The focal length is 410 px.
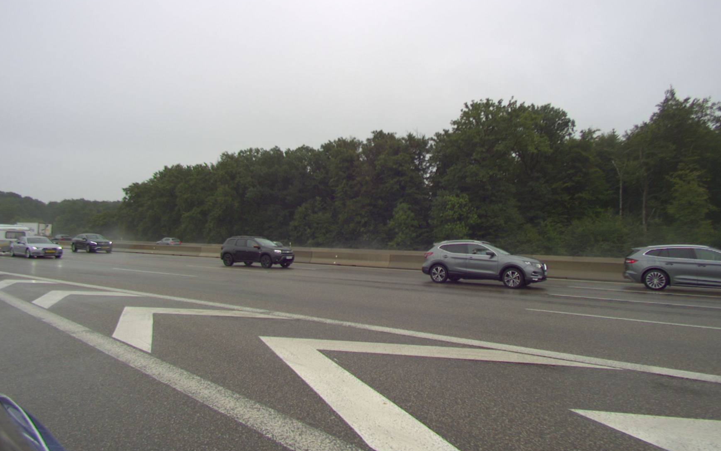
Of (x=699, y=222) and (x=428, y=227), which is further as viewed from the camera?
(x=428, y=227)

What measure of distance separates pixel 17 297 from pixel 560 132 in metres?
85.0

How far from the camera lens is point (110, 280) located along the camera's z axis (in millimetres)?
13798

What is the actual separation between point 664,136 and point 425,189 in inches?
1589

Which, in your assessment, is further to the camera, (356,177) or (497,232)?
(356,177)

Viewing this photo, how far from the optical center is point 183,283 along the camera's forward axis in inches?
525

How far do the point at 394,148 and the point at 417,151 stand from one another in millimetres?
5832

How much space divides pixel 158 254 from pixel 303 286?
2938 cm

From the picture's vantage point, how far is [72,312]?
786 cm

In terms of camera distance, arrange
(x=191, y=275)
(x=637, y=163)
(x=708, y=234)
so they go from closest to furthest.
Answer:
(x=191, y=275), (x=708, y=234), (x=637, y=163)

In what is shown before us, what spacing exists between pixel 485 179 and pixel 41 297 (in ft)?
194

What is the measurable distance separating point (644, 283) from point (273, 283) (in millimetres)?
13082

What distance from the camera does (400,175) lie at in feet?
245

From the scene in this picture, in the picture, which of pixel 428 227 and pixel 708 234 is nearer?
pixel 708 234

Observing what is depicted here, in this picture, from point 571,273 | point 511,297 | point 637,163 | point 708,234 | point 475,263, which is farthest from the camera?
point 637,163

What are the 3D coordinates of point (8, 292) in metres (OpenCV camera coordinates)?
(-9.23, 1.69, 10.90)

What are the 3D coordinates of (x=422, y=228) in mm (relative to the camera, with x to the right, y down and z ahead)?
(11402, 525, 75658)

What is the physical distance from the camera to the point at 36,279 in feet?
45.9

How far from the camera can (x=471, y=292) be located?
40.0ft

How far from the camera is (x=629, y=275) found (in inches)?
590

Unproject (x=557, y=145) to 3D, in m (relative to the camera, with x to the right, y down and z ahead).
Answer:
(37.05, -14.57, 77.52)

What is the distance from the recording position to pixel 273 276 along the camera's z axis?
668 inches

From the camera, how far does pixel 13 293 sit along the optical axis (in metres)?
10.4
